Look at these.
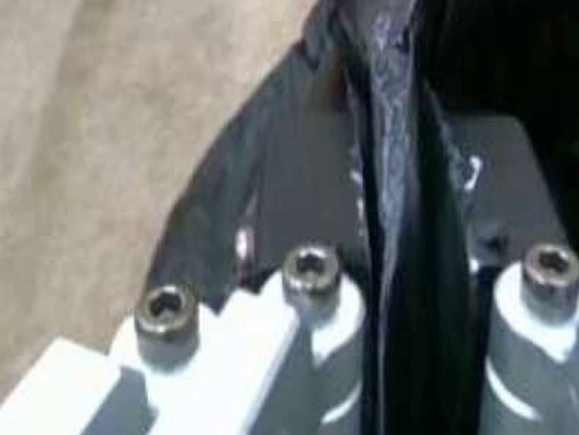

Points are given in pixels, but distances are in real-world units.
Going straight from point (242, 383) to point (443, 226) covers 3.8cm.
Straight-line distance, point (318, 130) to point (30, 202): 59.3cm.
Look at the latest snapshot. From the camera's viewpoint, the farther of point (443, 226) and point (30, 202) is point (30, 202).
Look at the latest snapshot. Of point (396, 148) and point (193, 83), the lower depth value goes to point (396, 148).
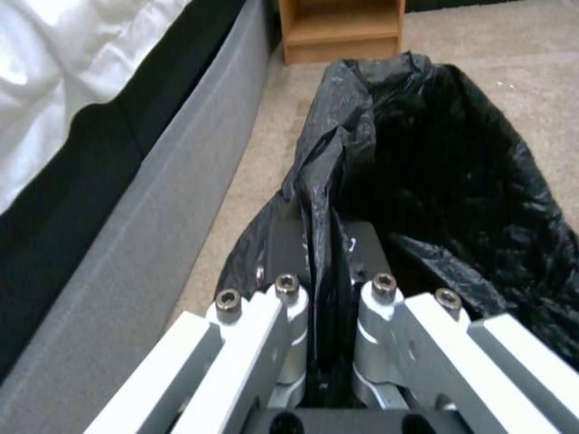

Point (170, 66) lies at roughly 55.5cm from the camera.
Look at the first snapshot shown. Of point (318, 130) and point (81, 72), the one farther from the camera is point (81, 72).
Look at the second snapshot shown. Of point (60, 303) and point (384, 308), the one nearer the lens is point (384, 308).
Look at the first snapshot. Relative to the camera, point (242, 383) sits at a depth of 7.6cm.
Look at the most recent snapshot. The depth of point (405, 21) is 115.9cm.
